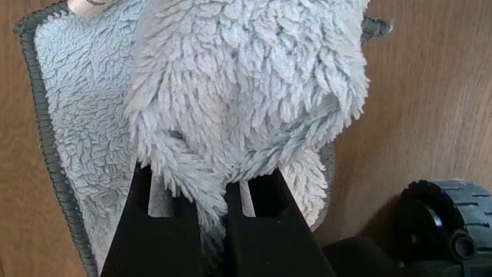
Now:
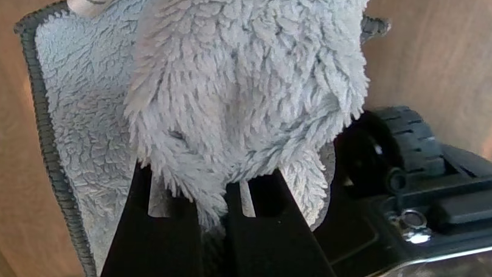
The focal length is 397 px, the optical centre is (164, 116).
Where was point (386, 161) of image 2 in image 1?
[447, 233]
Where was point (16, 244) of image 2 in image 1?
out of view
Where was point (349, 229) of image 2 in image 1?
out of view
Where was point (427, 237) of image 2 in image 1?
out of view
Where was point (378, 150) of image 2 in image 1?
[437, 222]
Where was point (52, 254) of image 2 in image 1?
out of view
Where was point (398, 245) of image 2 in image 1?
out of view
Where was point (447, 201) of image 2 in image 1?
out of view
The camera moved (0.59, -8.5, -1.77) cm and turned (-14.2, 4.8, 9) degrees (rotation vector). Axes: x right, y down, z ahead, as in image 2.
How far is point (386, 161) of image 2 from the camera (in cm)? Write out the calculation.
Same point in image 1: (447, 233)
Lens distortion: small
Corrected for the turn = (447, 233) rotated by (14.2, -4.8, -9) degrees = (399, 89)
Disparity in y = 89 − 161 = -72 px
Pixels from centre = 89 − 116 = -27 px
Depth = (focal length × move down − pixels from centre × move ahead) / disparity = (397 × (-8.5) − (-27) × (-1.77)) / (-72) = (-3374.5 − 47.79) / (-72) = -3422.29 / (-72) = 47.5 cm
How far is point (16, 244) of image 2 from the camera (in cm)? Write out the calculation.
Same point in image 1: out of view, so can't triangulate
Depth by eye ≈ 66.2 cm
